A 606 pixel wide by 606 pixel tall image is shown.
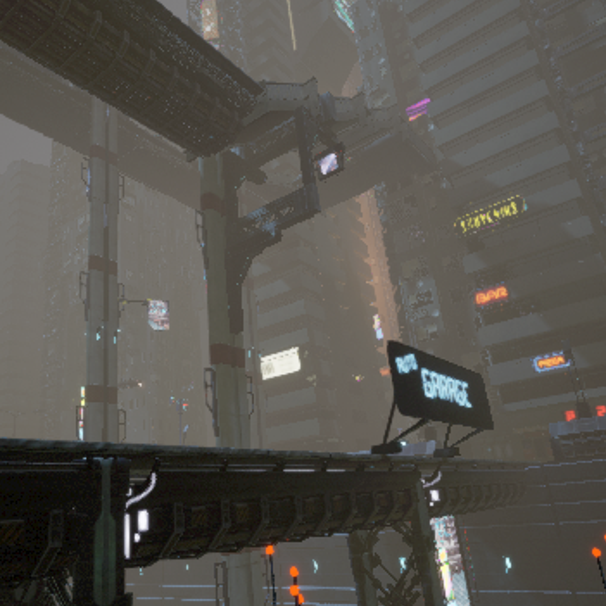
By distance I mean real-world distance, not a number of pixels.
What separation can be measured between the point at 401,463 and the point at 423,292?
97.3 feet

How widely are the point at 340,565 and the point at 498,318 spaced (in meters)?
21.4

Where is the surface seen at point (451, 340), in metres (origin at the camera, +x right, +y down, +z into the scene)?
(12.09, 3.19, 47.29)

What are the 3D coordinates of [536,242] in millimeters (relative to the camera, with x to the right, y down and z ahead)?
(16954, -4428, 42795)

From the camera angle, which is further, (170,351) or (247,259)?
(170,351)

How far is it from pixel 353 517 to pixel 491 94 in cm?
4232

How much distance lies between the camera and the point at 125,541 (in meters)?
10.0

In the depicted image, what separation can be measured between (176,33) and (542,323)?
31.4 meters

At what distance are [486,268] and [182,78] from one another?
2929cm

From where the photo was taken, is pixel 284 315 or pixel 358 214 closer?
pixel 284 315

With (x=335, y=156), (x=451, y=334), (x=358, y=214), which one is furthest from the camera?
(x=358, y=214)

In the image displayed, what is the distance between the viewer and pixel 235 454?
12.0 metres

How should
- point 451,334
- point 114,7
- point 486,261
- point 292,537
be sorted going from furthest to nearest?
point 451,334 > point 486,261 > point 114,7 > point 292,537

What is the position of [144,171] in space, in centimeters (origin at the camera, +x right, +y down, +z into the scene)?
(-1486, -1211, 5013)

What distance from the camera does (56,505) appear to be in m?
8.67

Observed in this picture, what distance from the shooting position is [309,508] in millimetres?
14034

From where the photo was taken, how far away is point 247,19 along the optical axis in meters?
72.6

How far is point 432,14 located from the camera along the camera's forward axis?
2080 inches

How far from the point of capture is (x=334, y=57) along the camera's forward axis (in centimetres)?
7379

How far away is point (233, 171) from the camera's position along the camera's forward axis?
32.6m

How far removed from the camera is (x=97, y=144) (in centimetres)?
3975

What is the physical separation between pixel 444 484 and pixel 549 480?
10.9 metres

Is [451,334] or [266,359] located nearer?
[451,334]
